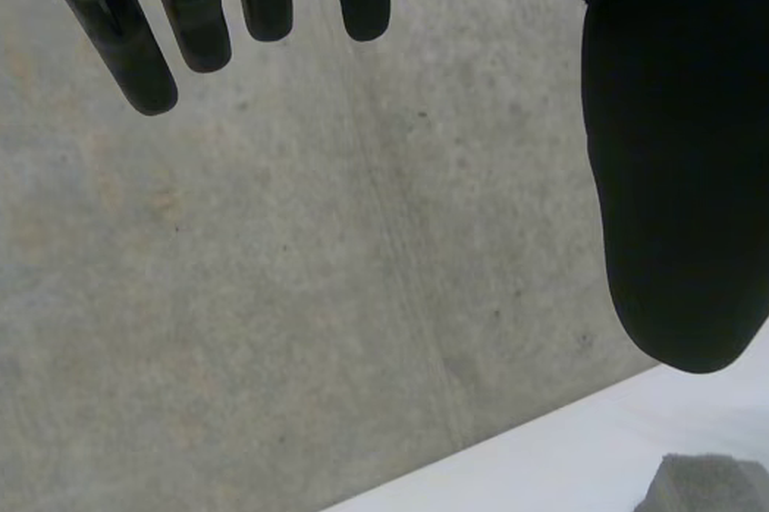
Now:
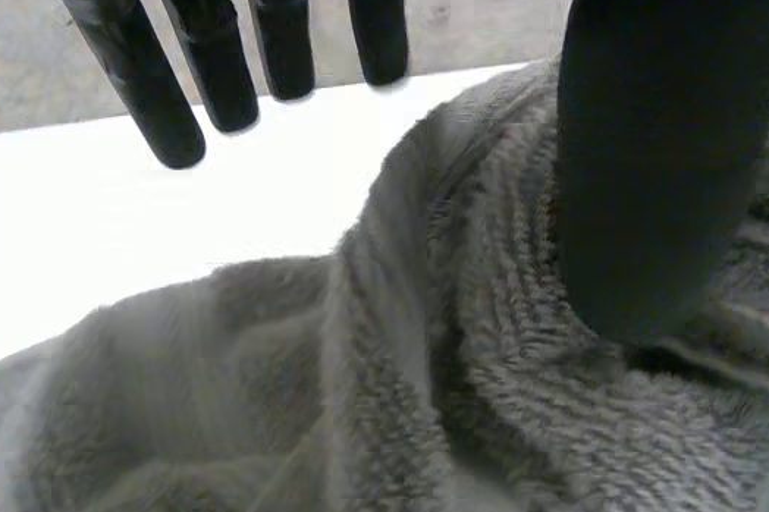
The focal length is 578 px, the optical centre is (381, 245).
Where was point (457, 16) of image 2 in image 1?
[599, 339]
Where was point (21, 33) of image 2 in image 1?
[244, 459]
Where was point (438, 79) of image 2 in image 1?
[598, 403]
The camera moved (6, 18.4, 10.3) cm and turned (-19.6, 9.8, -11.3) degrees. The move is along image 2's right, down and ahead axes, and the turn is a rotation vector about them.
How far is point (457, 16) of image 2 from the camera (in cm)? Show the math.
Same point in image 1: (599, 339)
Lens distortion: small
With the camera's turn undone = (599, 339) rotated by (19.6, -9.8, 11.3) degrees = (489, 170)
Shift in y = 170 − 16 = 154 px
Pixels from centre = 170 − 245 = -75 px
Depth = (focal length × move down − pixels from centre × move ahead) ÷ shift = (578 × 18.4 − (-75) × 10.3) ÷ 154 = (10635.2 − (-772.5)) ÷ 154 = 11407.7 ÷ 154 = 74.1 cm
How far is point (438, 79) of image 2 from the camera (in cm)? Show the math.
Same point in image 1: (598, 403)
Lens distortion: small
With the camera's turn undone = (598, 403) rotated by (19.6, -9.8, 11.3) degrees = (471, 226)
Shift in y = 226 − 79 = 147 px
Pixels from centre = 226 − 245 = -19 px
Depth = (focal length × move down − pixels from centre × move ahead) ÷ shift = (578 × 18.4 − (-19) × 10.3) ÷ 147 = (10635.2 − (-195.7)) ÷ 147 = 10830.9 ÷ 147 = 73.7 cm
